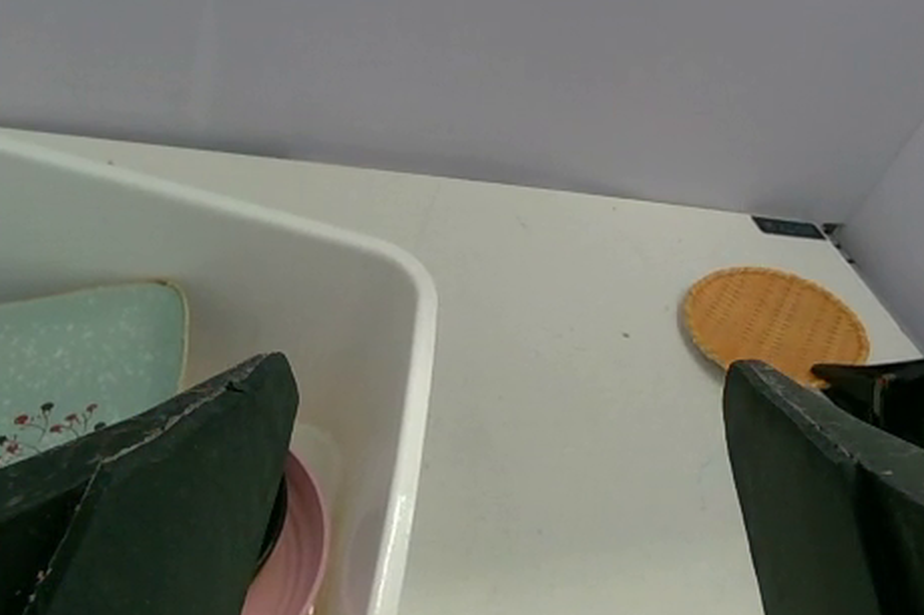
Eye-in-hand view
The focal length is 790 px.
fingertip-to-white plastic bin seen at x=11, y=220 lateral offset:
left 11 inches
viewer distance to the pale green dish seen at x=11, y=380:
16 inches
the white plastic bin seen at x=11, y=220 ahead of fingertips along the approach axis:
8 inches
the pink plate seen at x=282, y=591 L-R distance from jaws:
left 5 inches
gripper lateral delta to the pale green dish seen at x=11, y=380:
left 10 inches
